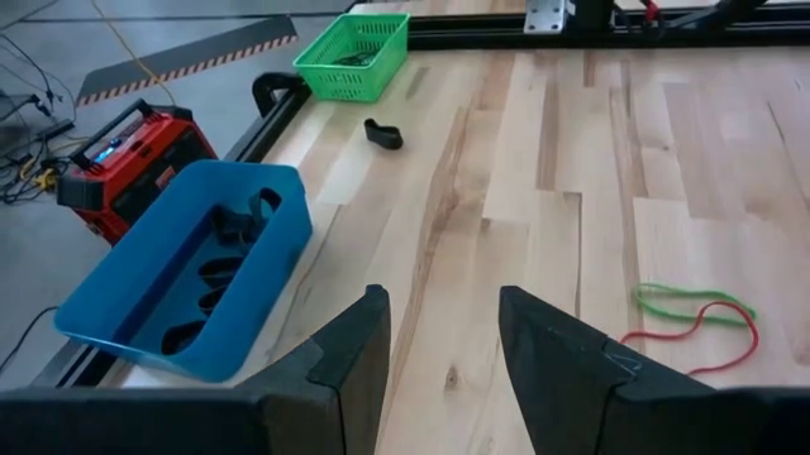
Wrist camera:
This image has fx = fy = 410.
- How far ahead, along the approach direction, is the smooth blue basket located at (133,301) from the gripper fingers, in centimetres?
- 21.0 centimetres
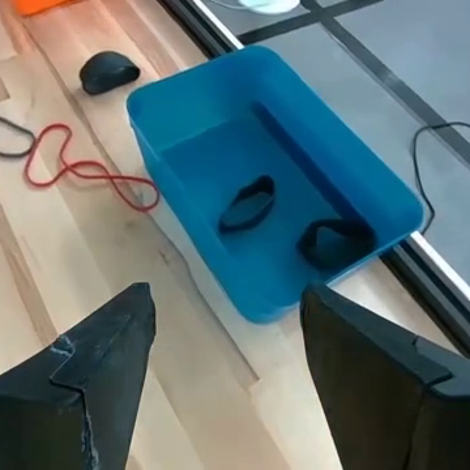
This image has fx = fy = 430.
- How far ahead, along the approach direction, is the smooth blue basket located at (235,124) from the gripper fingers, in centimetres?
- 28.4 centimetres
